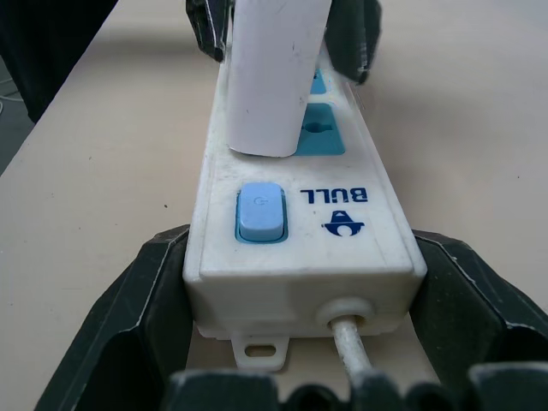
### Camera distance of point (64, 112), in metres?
It's 0.187 m away.

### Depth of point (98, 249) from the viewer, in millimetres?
About 122 mm.

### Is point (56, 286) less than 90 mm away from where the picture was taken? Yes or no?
no

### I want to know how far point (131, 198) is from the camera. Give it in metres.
Somewhere near 0.141 m.

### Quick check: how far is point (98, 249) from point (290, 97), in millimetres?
~87 mm

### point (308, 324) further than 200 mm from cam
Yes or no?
no

